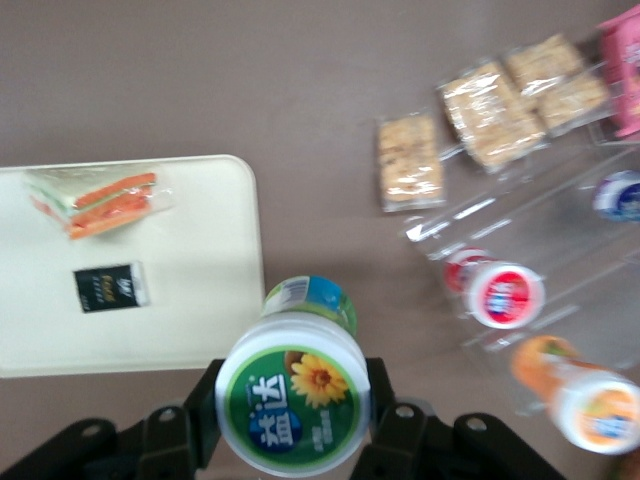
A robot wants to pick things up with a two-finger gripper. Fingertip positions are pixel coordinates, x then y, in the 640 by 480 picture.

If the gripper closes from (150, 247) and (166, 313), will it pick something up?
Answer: No

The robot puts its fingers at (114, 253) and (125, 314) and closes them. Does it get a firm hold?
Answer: Yes

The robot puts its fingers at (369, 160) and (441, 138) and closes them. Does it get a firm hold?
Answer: Yes

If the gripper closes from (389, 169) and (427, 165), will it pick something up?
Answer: No

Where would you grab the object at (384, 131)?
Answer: [[370, 163], [445, 157]]

